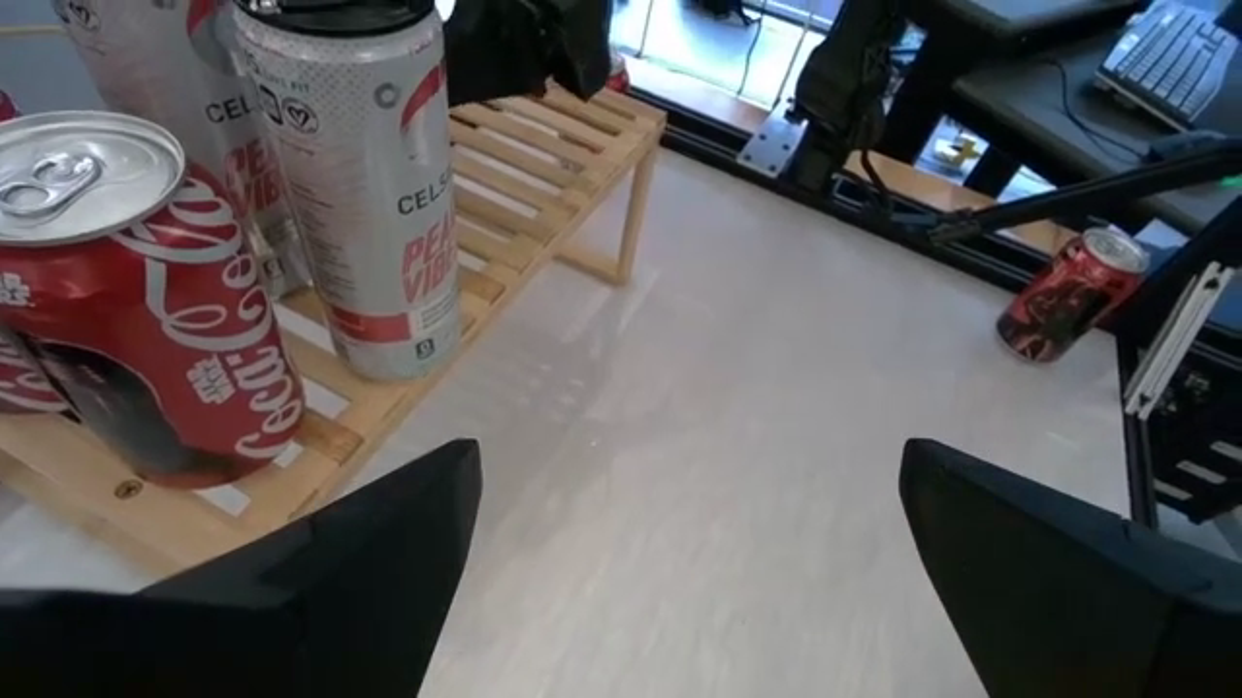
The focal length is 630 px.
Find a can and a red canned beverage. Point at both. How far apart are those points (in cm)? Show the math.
Can: at (136, 307), depth ≈ 16.1 cm
Red canned beverage: at (1089, 278), depth ≈ 52.6 cm
Offset across the image ≈ 52.1 cm
Depth offset = 52.6 − 16.1 = 36.5 cm
Distance = √(offset across the image² + depth offset²) = √(52.1² + 36.5²) = 63.6 cm
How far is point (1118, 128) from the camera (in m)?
0.811
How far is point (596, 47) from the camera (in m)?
0.277
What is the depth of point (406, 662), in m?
0.081
